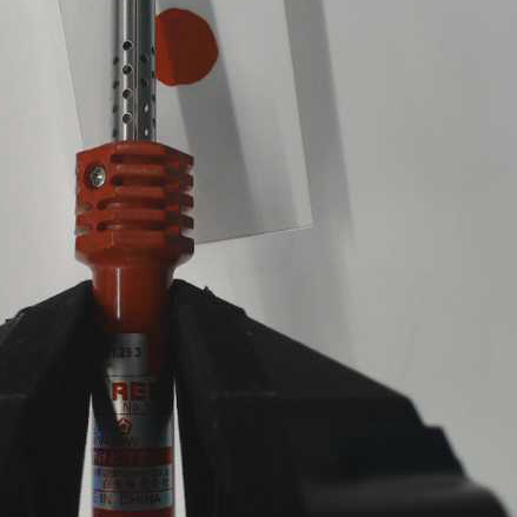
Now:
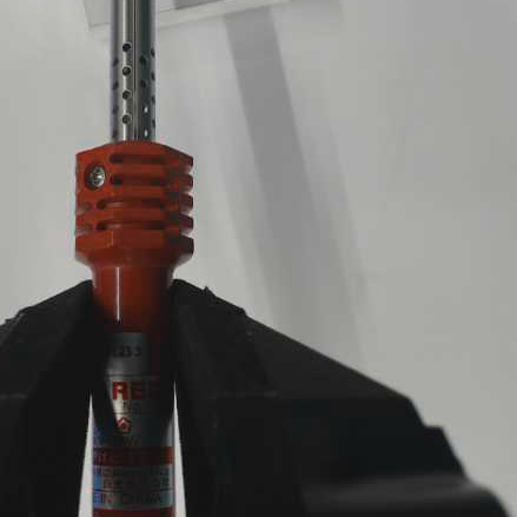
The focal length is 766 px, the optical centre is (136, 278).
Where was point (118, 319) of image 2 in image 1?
moved
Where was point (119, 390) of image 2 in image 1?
moved
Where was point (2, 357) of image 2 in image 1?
on the gripper
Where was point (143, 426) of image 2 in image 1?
moved
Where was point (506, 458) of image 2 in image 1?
out of view
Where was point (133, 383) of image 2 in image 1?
moved
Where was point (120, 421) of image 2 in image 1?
moved
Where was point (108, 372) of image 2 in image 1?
moved
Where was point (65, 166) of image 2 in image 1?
hidden
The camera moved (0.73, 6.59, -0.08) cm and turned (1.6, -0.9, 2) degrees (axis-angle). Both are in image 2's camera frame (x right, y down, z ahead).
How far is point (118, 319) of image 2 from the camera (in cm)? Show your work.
Same point in image 1: it moved, so can't triangulate
Depth: about 14.7 cm
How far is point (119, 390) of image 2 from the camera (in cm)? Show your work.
Same point in image 1: it moved, so can't triangulate
Depth: about 14.5 cm
